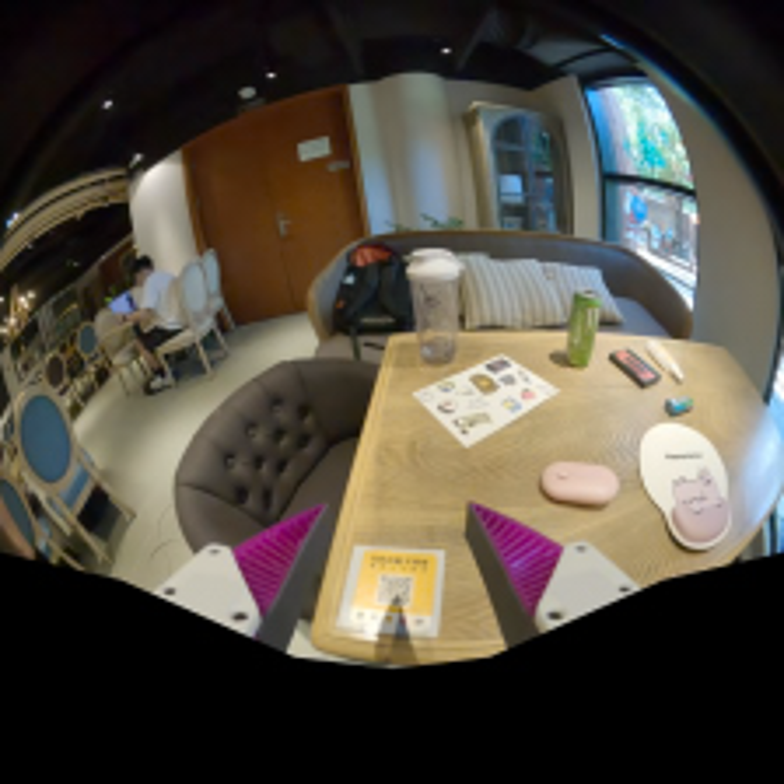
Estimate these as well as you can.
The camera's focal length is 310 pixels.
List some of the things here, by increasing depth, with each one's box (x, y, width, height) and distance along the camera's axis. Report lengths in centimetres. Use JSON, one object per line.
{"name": "yellow QR code card", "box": [336, 546, 108, 91], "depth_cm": 27.1}
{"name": "pink oval case", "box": [542, 462, 78, 46], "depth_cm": 32.3}
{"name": "green can", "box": [567, 290, 35, 78], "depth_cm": 45.6}
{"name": "clear plastic tumbler", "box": [406, 252, 56, 112], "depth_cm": 48.3}
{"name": "white sticker sheet", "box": [413, 354, 147, 94], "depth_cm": 48.7}
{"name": "brown tufted armchair", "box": [175, 360, 203, 190], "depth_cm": 70.4}
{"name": "striped pillow", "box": [462, 256, 105, 73], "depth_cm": 120.0}
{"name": "striped pillow", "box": [542, 262, 81, 64], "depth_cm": 121.7}
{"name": "black backpack", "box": [332, 242, 81, 115], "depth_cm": 129.0}

